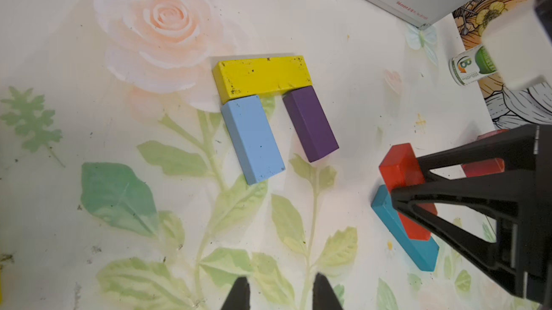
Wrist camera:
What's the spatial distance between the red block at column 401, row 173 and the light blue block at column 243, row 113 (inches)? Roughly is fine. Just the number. 5
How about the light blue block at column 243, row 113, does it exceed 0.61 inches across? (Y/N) Y
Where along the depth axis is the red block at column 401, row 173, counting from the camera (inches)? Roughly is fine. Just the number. 8
